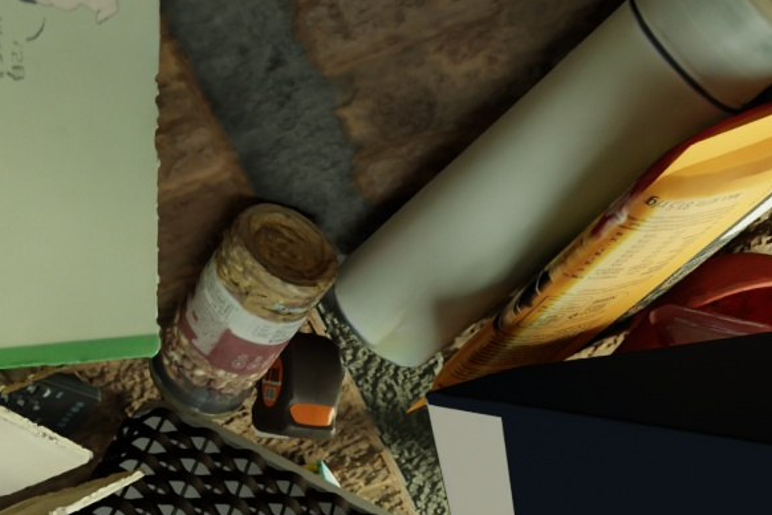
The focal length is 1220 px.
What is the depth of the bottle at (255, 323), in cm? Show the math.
Endpoints: (307, 217), (172, 404)
Actual span ~ 11.4 cm
Span in pixels = sqrt((307 - 172)**2 + (404 - 217)**2) = 231 px
Distance from the camera = focal length * actual span / span in pixels = 1220 * 11.4 / 231 = 60.2 cm
